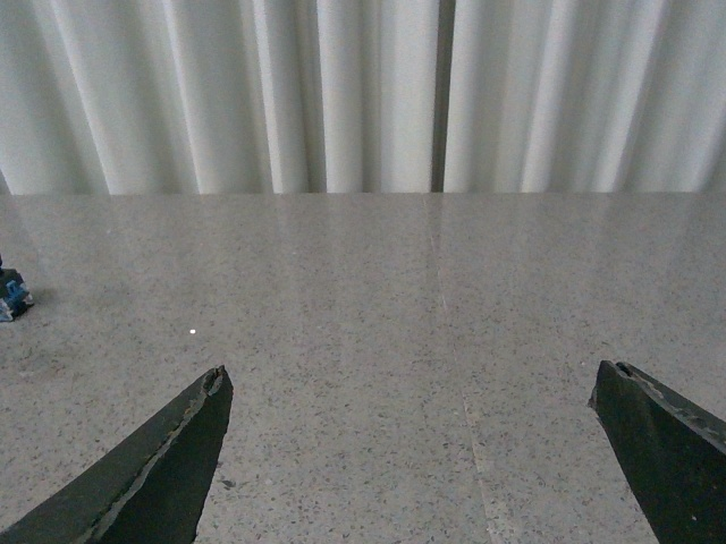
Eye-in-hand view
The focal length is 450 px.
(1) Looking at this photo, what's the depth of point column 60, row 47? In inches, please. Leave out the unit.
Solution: 24.4
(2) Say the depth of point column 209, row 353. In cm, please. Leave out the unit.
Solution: 36.1
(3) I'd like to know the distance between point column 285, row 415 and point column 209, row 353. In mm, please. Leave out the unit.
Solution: 96
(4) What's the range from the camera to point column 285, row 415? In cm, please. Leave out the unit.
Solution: 30.4
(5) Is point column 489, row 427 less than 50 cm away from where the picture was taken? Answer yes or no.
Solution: yes
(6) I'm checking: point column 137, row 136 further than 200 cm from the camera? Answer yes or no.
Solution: no
